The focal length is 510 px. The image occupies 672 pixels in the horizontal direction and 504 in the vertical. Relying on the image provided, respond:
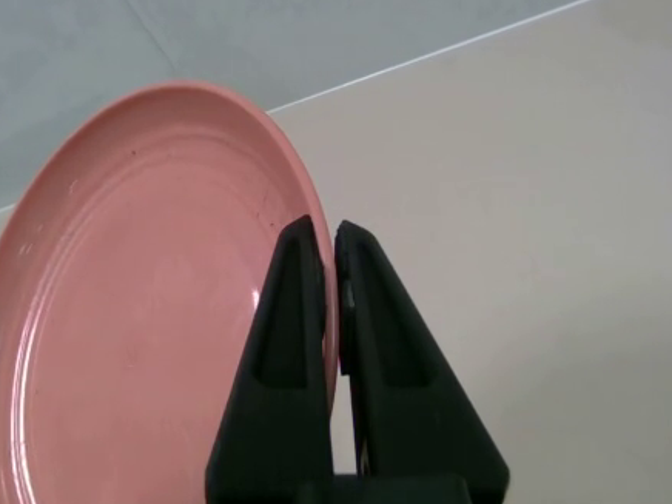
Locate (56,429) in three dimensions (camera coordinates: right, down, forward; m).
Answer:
(-0.096, 0.061, 0.165)

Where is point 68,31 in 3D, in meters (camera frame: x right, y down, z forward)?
(-0.392, -0.323, 0.699)

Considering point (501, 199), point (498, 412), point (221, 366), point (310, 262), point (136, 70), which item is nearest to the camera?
point (310, 262)

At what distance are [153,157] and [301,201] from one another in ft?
0.260

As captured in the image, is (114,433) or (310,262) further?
(114,433)

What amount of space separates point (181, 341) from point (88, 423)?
4.6cm

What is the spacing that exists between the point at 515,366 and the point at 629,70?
0.297 m

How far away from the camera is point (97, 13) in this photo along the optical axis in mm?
668

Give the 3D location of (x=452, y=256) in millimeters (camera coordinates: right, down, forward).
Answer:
(89, 4, 401)

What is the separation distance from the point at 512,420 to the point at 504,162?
231 mm

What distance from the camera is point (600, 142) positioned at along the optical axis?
41.2cm

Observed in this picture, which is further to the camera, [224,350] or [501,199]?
[501,199]

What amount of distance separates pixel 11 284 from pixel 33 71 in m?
0.749

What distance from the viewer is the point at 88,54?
72.4 centimetres

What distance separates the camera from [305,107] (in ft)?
2.293

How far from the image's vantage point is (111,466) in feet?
0.489

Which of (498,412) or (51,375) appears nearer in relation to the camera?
(51,375)

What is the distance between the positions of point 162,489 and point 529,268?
0.295 metres

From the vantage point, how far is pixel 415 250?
424mm

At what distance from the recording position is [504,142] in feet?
1.520

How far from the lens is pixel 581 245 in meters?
0.358

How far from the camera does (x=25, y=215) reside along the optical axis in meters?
0.185

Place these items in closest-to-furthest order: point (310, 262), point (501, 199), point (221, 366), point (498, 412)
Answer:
point (310, 262)
point (221, 366)
point (498, 412)
point (501, 199)
